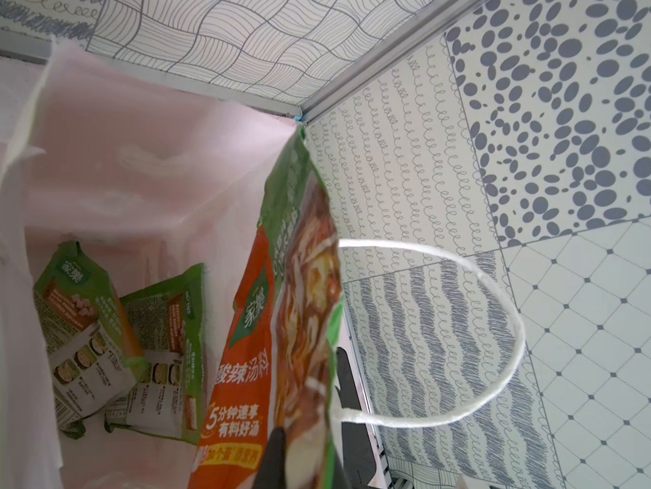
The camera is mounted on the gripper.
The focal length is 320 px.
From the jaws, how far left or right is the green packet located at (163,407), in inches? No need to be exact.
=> Estimate: 5 in to the left.
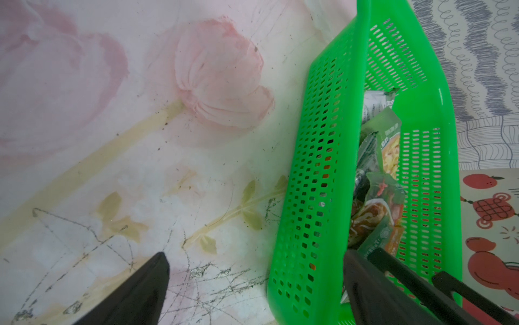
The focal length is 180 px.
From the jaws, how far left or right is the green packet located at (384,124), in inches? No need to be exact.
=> Estimate: 6 in to the right.
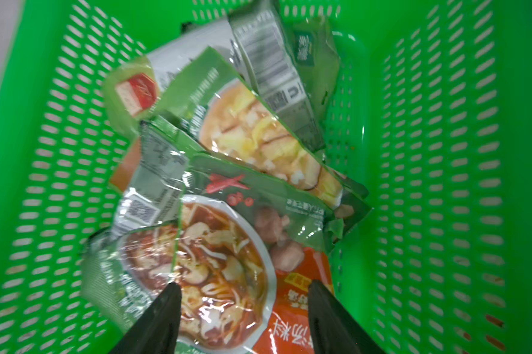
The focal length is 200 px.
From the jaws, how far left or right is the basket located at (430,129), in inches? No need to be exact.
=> Estimate: 4 in to the right.
